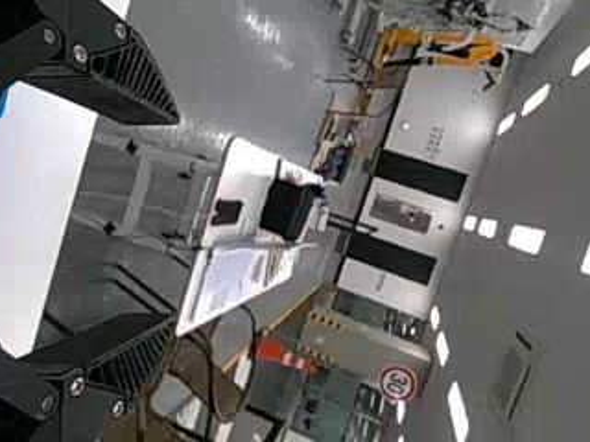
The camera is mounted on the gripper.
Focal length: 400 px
1. How far away from the viewer does pixel x=358, y=422 sit? Use a full sentence.
Along the camera's viewing axis, pixel x=358, y=422 is 9.48 m out.
2. Measure the straight-line distance from pixel x=404, y=150 to pixel x=393, y=197. Use a full sentence.
As the crow flies, pixel x=404, y=150 to pixel x=393, y=197 is 1.08 m.
3. Tell me the distance from the viewpoint to pixel x=377, y=291. Use a full sentence.
The estimated depth of pixel x=377, y=291 from the camera is 9.07 m.
4. i need the depth for pixel x=480, y=238
Use a full sentence.
The camera is separated from pixel x=480, y=238 by 6.98 m.
5. How much more distant than pixel x=165, y=52 is pixel x=404, y=150? Use a full sentence.
Depth-wise, pixel x=404, y=150 exceeds pixel x=165, y=52 by 6.77 m.
6. In this picture, how far from the camera is pixel x=329, y=172? Use a full sentence.
In camera coordinates, pixel x=329, y=172 has a depth of 5.06 m.
